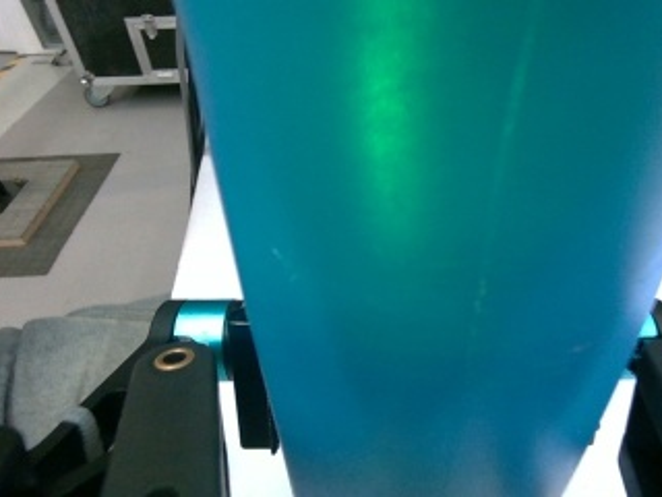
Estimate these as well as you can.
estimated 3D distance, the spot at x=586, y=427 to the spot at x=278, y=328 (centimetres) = 5
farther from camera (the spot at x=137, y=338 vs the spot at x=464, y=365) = spot at x=137, y=338
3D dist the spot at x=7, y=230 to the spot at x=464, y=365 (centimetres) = 169
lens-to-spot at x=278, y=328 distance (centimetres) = 6
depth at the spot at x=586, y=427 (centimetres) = 7
